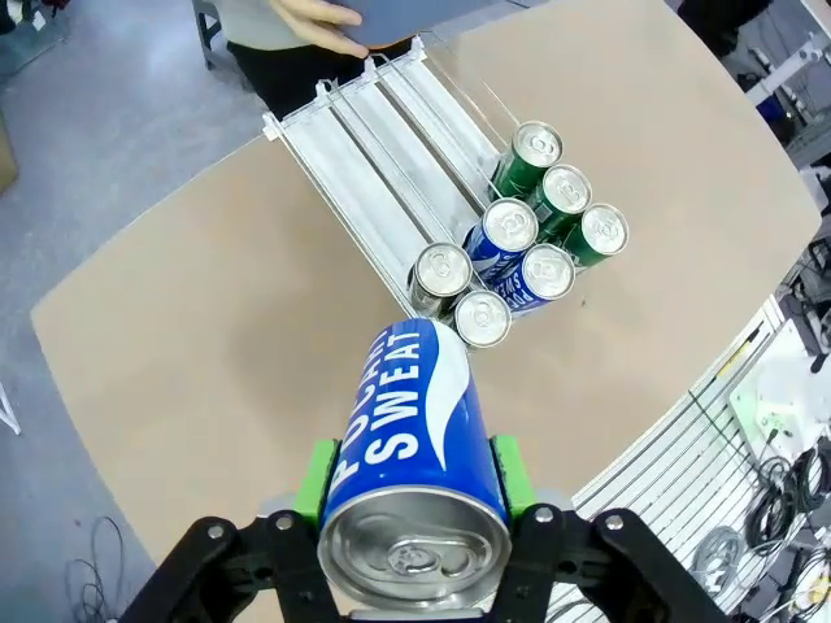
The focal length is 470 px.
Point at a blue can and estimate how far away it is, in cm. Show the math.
Position in the image: (507, 230)
Opposite edges: (482, 220), (519, 256)
Size in pixels = √((519 - 482)² + (256 - 220)²) = 52 px
Physical size ≈ 4.7 cm
Distance = focal length × physical size / size in pixels = 470 × 4.7 / 52 = 42.5 cm
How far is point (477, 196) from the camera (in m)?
0.557
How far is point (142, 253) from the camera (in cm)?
51.6
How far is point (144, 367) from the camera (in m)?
0.496
